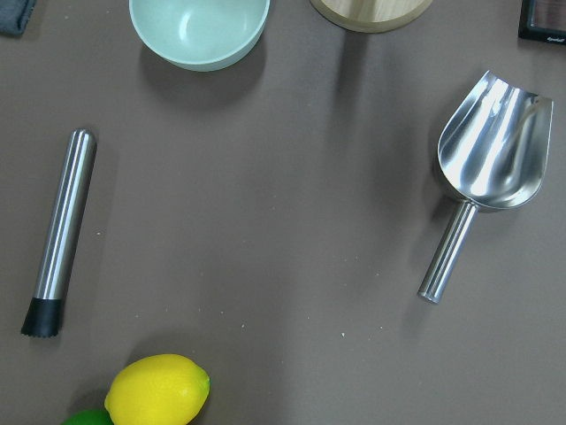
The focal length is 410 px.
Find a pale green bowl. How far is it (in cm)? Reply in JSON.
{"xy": [200, 31], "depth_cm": 43.4}
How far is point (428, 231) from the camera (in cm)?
40.1
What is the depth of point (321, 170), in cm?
41.5
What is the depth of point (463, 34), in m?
0.425
